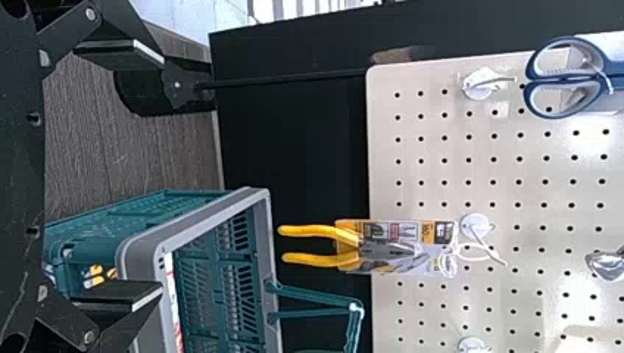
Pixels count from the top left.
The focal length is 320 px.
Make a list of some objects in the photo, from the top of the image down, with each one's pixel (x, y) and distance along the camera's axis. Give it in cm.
- blue-handled scissors: [598, 75], 28.2 cm
- white hook: [481, 83], 36.9 cm
- white pegboard: [552, 191], 38.6 cm
- white hook: [476, 227], 41.0 cm
- yellow-handled pliers: [358, 250], 37.2 cm

